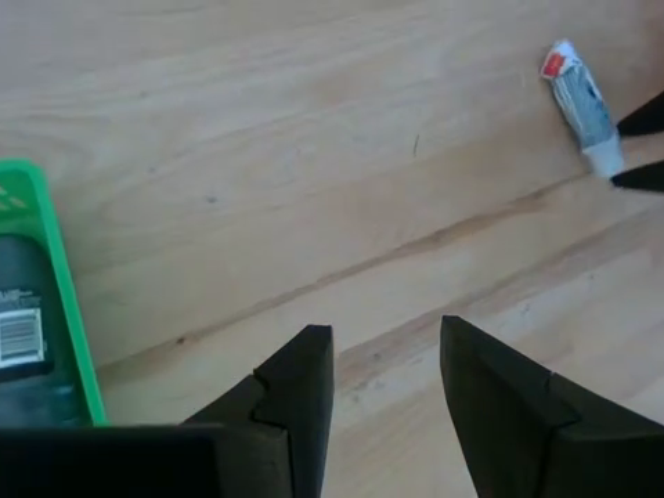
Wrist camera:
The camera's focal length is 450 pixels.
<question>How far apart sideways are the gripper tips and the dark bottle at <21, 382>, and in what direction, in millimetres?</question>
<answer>left: 140</answer>
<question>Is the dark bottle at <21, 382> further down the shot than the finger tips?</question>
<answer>yes</answer>
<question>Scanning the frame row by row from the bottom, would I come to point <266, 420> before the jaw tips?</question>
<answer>yes</answer>
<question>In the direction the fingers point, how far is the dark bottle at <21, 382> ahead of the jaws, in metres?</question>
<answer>0.054</answer>
